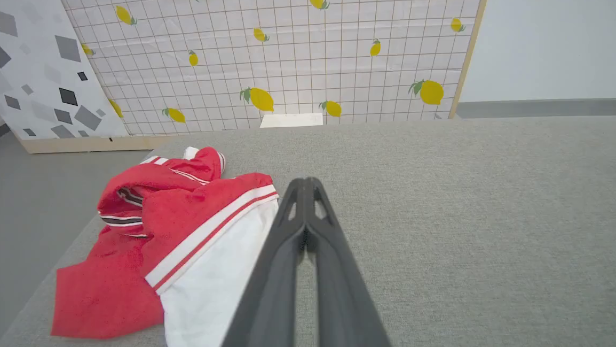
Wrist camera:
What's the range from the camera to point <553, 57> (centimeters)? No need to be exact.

approximately 99 centimeters

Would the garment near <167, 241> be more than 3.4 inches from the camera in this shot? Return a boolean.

true

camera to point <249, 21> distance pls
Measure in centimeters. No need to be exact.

approximately 76 centimeters

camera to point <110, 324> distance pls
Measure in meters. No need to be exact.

approximately 0.18 meters

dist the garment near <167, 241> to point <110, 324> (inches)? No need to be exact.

approximately 3 inches

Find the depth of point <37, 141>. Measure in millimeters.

approximately 1054 millimeters

